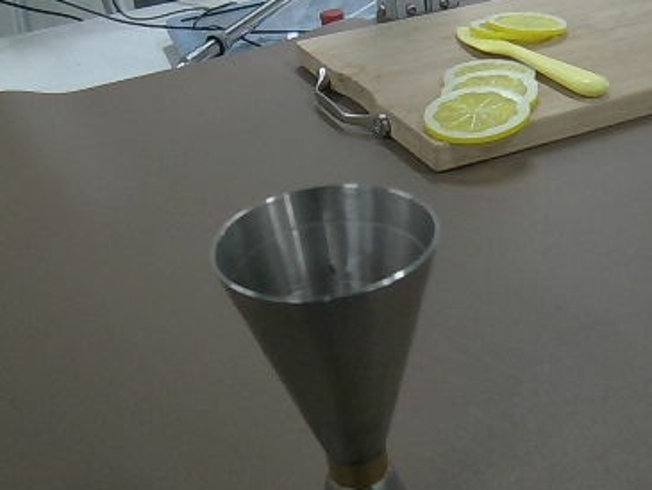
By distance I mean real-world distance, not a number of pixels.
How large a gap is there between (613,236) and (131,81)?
420 mm

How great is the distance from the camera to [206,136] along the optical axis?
21.34 inches

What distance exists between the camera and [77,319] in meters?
0.374

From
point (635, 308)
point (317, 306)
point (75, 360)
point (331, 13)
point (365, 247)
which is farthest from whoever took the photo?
point (331, 13)

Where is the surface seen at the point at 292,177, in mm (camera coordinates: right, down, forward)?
(-19, -38, 472)

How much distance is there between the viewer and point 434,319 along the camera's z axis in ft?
1.109

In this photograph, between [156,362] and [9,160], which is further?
[9,160]

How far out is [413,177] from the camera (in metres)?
0.452

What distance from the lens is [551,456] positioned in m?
0.264

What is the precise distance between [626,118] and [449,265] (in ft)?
0.594

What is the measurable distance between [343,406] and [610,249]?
0.227 m

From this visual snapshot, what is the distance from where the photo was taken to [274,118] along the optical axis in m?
0.555

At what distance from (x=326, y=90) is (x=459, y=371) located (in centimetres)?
32.3

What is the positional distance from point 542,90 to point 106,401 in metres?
0.312

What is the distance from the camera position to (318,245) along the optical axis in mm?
194

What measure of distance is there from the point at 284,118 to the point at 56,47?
0.750 metres

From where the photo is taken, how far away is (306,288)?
19.5cm

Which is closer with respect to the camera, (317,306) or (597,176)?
(317,306)

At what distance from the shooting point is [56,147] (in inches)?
21.97

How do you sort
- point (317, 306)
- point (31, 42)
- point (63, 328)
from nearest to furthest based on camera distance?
1. point (317, 306)
2. point (63, 328)
3. point (31, 42)

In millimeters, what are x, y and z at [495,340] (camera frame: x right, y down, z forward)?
(66, 37, 321)

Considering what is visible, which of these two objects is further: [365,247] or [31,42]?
[31,42]

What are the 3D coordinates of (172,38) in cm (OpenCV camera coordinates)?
(-19.0, -25.7, 105.3)
